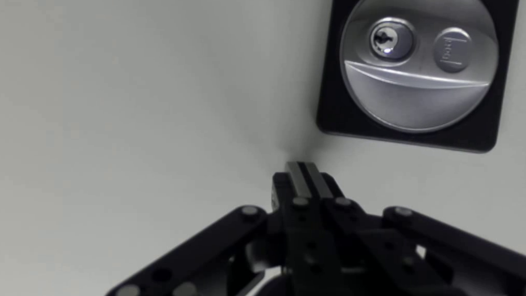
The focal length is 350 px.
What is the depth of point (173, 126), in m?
0.18
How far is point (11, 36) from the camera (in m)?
0.18
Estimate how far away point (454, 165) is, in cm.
18.0
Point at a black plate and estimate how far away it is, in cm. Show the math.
Location: (479, 130)
Edges: (327, 39), (508, 64)
Size in the image = sqrt((508 - 327)^2 + (64 - 39)^2) = 183 px
Real size ≈ 8.8 cm
Depth = focal length * real size / size in the image = 350 * 8.8 / 183 = 16.8 cm
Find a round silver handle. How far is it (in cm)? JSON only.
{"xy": [417, 55], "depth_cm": 16.4}
